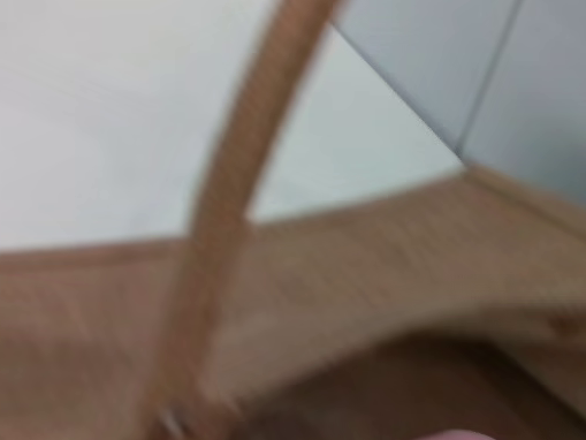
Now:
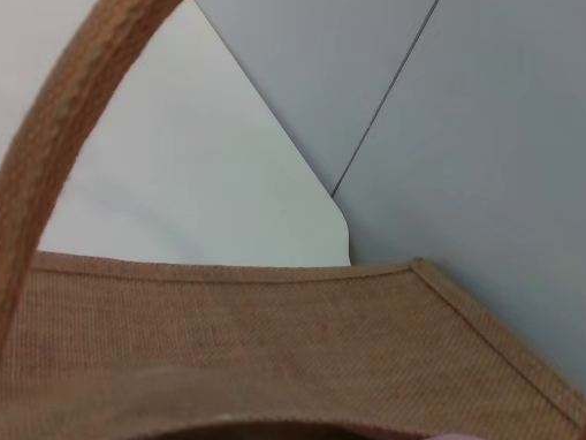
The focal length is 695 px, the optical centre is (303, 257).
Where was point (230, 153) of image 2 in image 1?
[343, 123]
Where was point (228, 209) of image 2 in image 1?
[350, 178]
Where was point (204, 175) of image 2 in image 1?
[321, 148]
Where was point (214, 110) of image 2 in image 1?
[320, 82]
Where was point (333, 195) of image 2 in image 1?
[451, 148]
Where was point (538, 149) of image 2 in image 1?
out of view
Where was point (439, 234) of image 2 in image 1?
[575, 171]
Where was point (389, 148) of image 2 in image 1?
[508, 89]
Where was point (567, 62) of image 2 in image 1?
out of view
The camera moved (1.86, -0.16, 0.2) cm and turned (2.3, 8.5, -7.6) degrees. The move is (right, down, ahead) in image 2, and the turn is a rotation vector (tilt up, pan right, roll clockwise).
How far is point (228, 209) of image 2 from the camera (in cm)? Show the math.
In image 1: (350, 178)
Lens distortion: small
With the camera's turn undone = (350, 178) rotated by (-2.3, -8.5, 7.6) degrees = (255, 206)
Disparity in x = 255 - 228 = 27 px
Pixels from centre = 255 - 303 = -48 px
Depth = (focal length * move right - pixels from centre * move ahead) / disparity = (695 * 1.86 - (-48) * 0.2) / 27 = (1292.7 - (-9.6)) / 27 = 1302.3 / 27 = 48.2 cm
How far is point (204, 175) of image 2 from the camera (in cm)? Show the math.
In image 1: (321, 148)
Lens distortion: small
With the camera's turn undone = (321, 148) rotated by (-2.3, -8.5, 7.6) degrees = (230, 172)
Disparity in x = 230 - 204 = 26 px
Pixels from centre = 230 - 303 = -73 px
Depth = (focal length * move right - pixels from centre * move ahead) / disparity = (695 * 1.86 - (-73) * 0.2) / 26 = (1292.7 - (-14.6)) / 26 = 1307.3 / 26 = 50.3 cm
